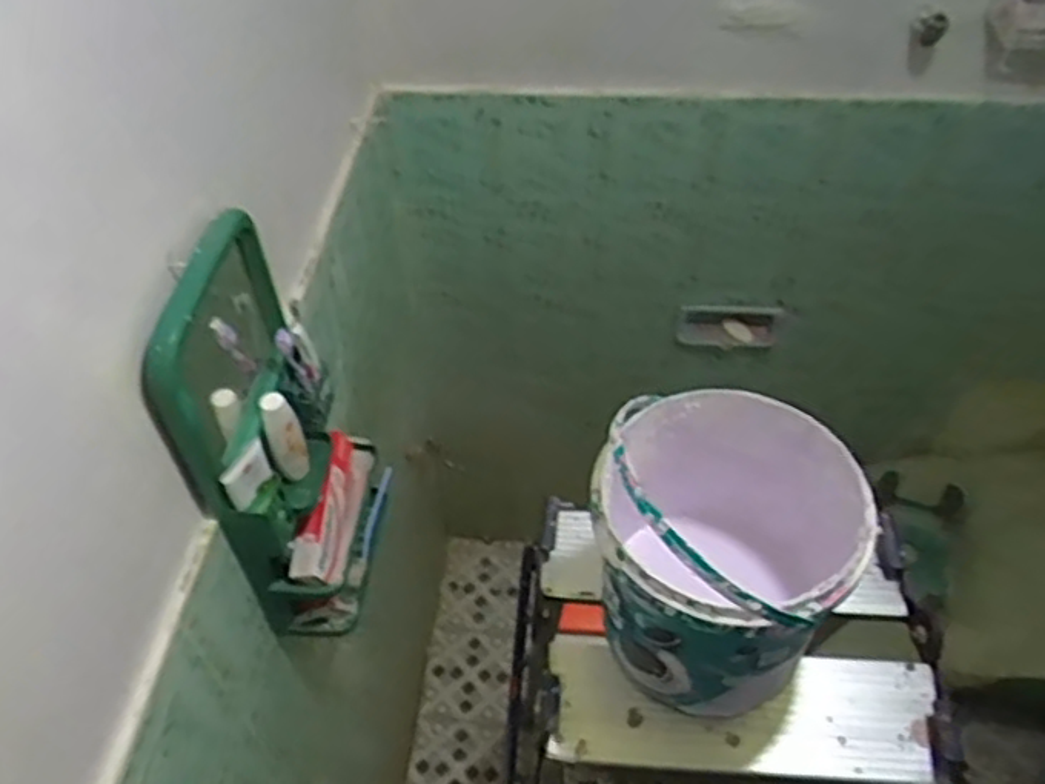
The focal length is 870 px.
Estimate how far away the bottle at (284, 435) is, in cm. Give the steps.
Opposite edges: (272, 391), (297, 481)
Actual size: about 11.0 cm
Size in the image = sqrt((297 - 272)^2 + (481 - 391)^2) = 93 px
Distance = focal length * actual size / size in the image = 870 * 11.0 / 93 = 102.9 cm
